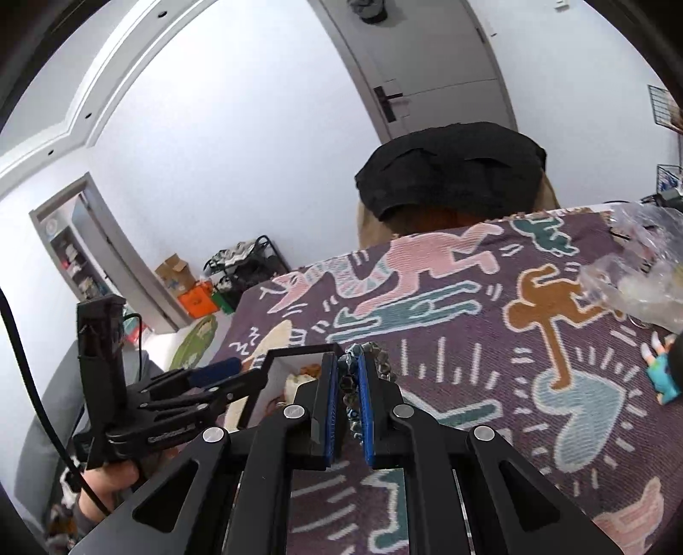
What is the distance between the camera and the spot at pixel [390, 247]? About 46.5 centimeters
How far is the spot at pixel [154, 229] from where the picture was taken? About 202.1 centimeters
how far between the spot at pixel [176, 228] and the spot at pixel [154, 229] About 32.5 centimeters
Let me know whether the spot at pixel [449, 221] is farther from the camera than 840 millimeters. Nope
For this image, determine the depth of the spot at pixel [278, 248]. About 202.2 centimeters
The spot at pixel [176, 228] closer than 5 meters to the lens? Yep
